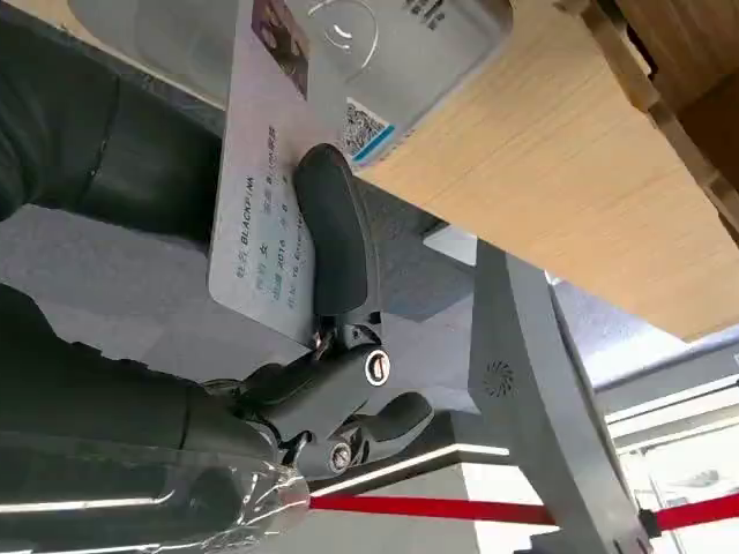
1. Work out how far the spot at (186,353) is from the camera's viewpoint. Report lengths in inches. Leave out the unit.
87.6
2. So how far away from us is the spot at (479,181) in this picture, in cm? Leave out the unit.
26.8
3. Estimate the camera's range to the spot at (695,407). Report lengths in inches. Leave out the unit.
138.6
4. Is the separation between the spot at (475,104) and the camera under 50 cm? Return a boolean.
true
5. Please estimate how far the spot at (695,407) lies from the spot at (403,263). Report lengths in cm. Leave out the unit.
287.8
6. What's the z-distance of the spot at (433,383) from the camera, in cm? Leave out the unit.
302.2
